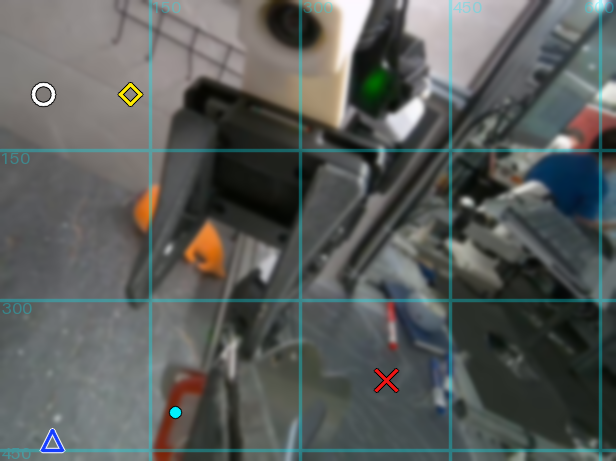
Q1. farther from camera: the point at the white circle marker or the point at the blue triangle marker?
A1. The point at the white circle marker.

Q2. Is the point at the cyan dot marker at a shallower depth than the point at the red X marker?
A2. yep

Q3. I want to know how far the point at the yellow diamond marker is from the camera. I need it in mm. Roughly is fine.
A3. 707 mm from the camera.

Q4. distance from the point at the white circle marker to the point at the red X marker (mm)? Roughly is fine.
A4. Looks like 947 mm.

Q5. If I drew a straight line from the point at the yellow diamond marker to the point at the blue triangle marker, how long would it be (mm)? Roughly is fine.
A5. Just about 616 mm.

